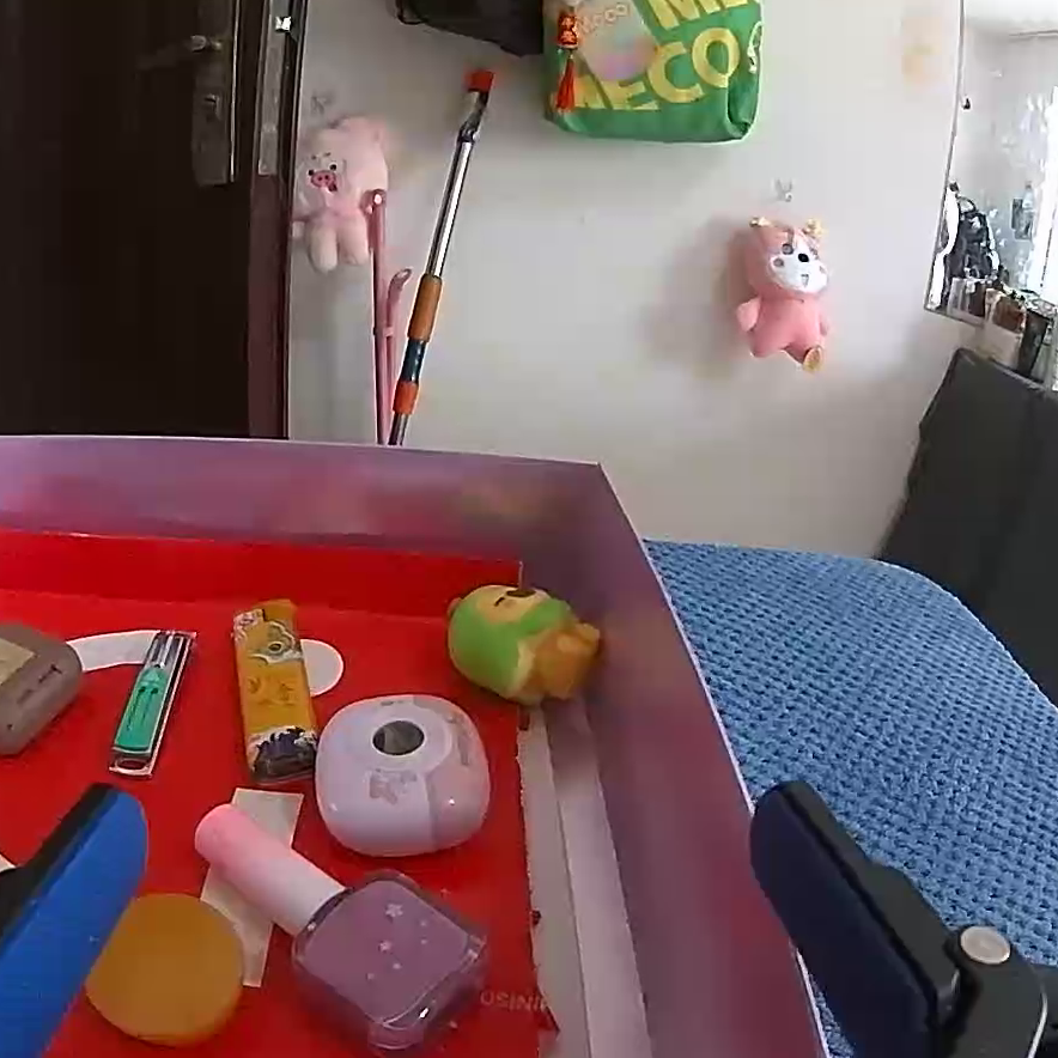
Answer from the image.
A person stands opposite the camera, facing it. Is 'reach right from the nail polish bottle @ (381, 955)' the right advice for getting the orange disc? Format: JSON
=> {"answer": "yes"}
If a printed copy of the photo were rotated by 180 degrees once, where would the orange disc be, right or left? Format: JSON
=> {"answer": "right"}
